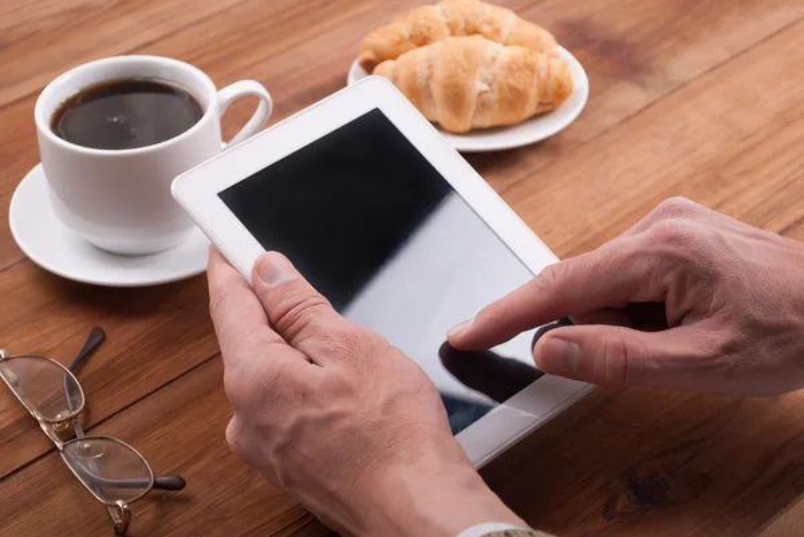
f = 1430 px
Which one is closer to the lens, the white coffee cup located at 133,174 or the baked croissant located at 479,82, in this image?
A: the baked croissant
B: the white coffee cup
B
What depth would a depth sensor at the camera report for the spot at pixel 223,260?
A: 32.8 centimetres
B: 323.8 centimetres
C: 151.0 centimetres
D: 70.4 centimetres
D
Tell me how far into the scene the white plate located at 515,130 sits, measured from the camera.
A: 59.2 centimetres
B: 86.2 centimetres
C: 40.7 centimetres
B
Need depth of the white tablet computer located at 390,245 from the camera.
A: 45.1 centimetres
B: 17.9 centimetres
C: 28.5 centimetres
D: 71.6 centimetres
D
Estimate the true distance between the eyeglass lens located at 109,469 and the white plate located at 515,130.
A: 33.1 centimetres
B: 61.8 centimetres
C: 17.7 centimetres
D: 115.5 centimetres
A
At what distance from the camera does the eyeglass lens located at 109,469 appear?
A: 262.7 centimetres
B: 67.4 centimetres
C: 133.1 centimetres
B
